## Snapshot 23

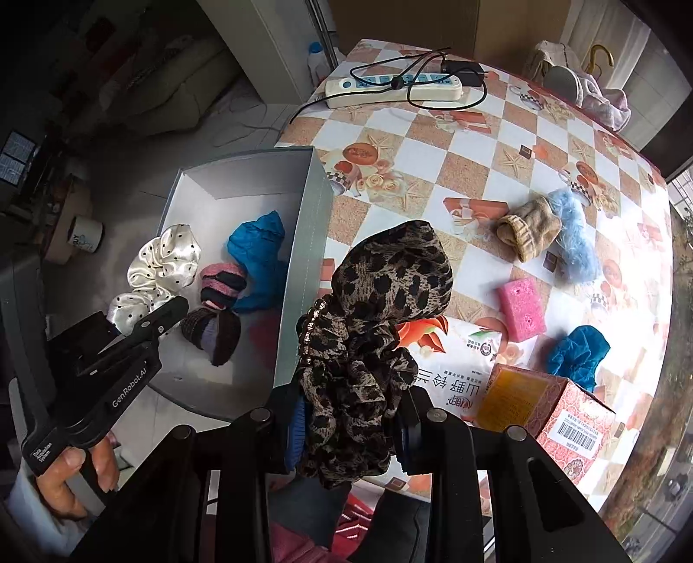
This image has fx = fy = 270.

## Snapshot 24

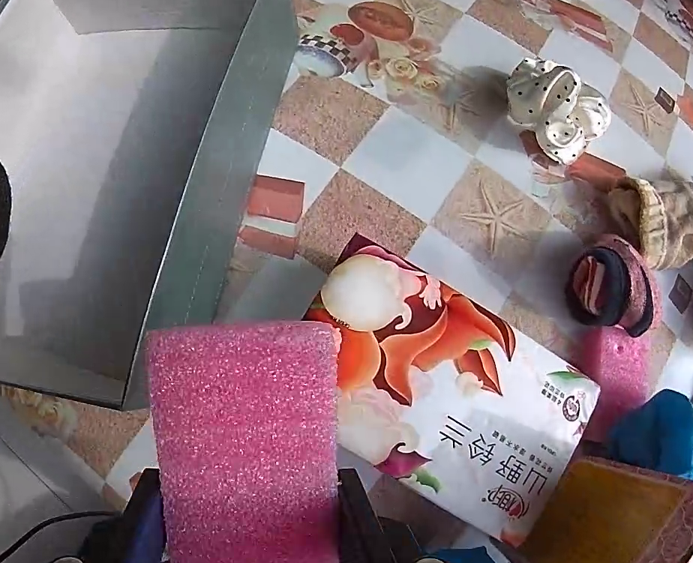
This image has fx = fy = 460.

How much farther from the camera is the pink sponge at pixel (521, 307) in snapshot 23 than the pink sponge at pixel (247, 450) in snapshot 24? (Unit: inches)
6 inches
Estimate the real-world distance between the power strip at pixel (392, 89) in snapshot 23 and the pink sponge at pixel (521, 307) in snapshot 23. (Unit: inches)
approx. 14 inches
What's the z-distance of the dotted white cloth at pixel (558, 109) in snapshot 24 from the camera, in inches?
approx. 10 inches
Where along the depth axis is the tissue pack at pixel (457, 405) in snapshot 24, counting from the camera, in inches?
approx. 8 inches
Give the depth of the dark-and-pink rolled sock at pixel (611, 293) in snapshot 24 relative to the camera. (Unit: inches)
approx. 9 inches
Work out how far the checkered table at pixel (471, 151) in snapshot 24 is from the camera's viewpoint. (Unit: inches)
approx. 12 inches
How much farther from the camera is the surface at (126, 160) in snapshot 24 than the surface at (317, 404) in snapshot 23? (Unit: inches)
8 inches
